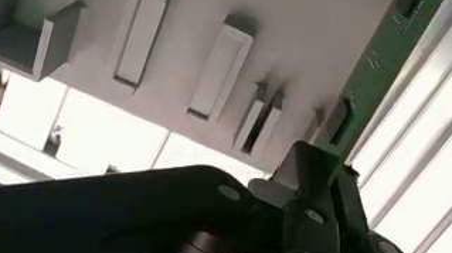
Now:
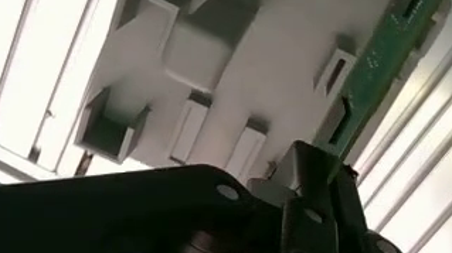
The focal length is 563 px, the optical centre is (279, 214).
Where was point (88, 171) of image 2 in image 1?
[5, 109]
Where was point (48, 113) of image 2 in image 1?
out of view
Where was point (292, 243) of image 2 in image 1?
on the gripper
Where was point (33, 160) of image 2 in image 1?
out of view
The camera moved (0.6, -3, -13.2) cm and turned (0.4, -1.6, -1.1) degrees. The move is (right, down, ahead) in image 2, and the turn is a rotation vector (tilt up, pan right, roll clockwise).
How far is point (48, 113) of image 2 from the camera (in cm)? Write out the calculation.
In image 1: out of view, so can't triangulate
Depth ≈ 44.8 cm
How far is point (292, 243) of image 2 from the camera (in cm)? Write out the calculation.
In image 1: it moves with the camera, so can't triangulate
Depth ≈ 10.6 cm
